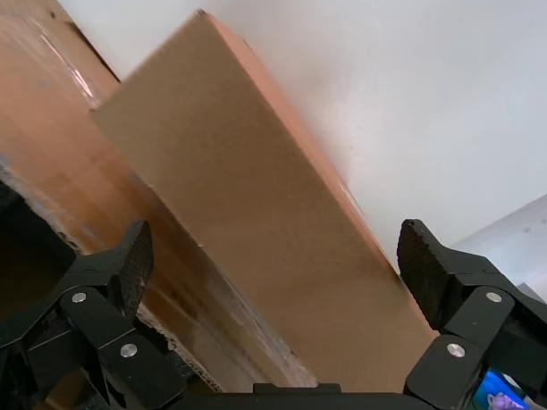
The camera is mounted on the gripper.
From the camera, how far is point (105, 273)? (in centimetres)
Somewhere near 11.5 centimetres.
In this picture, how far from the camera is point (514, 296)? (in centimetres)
Close to 11.0 centimetres.
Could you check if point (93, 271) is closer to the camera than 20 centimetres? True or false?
True.
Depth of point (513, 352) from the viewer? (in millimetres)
Close to 104 millimetres.
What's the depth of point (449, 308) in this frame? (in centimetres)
12.4 centimetres.
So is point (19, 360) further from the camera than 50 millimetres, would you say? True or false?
True.
